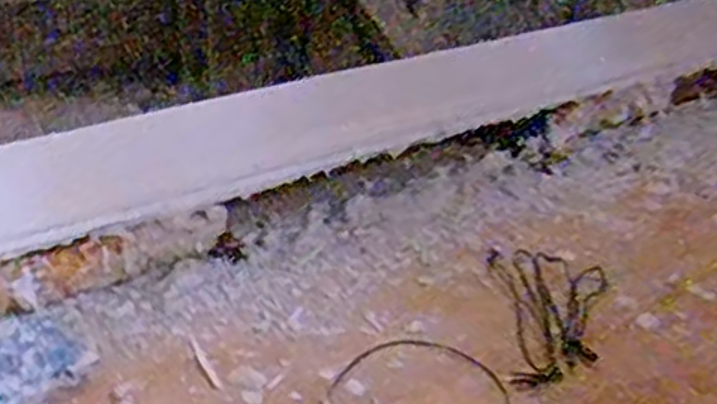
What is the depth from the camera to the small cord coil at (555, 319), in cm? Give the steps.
Opposite edges: (538, 251), (538, 388)
True size across the view ≈ 9.8 cm
Size in pixels = 388 - 251 = 137 px
Focal length ≈ 880 px
Distance = focal length · true size / size in pixels = 880 · 9.8 / 137 = 62.9 cm
